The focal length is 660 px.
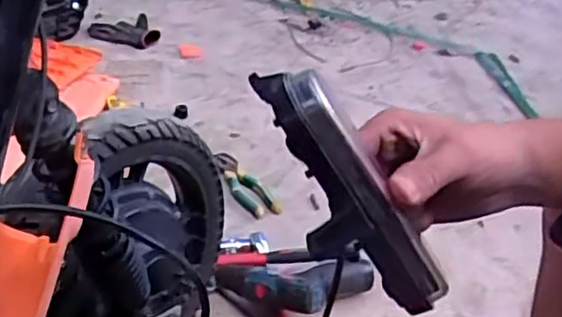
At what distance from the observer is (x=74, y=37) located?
185.5 centimetres

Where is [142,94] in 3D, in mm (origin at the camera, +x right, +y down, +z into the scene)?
(-330, -152, 1557)

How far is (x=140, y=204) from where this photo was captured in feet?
2.21

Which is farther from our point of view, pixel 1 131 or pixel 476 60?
pixel 476 60

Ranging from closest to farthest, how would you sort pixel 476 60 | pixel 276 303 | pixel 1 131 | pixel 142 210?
1. pixel 1 131
2. pixel 142 210
3. pixel 276 303
4. pixel 476 60

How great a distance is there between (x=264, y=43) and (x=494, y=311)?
1.04m

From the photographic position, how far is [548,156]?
1.391 ft

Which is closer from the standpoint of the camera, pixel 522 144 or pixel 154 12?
pixel 522 144

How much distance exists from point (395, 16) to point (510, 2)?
1.246 ft

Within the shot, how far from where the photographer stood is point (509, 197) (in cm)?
43.6

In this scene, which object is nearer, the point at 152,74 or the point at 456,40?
the point at 152,74

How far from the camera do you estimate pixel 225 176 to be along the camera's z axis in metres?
1.24

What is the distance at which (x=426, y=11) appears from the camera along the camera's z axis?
214.8 cm

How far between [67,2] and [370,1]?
0.97m

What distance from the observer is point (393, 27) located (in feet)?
6.60

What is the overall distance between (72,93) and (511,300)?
0.99 metres

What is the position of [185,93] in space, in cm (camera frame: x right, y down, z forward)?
(-22.9, -15.5, 157.1)

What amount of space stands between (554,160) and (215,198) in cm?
43.9

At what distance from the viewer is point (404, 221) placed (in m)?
0.36

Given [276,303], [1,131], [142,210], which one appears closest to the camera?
[1,131]

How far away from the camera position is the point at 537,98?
1.66 m

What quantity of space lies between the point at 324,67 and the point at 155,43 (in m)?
0.47

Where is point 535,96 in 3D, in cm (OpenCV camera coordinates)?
(57.9, -13.7, 166.7)
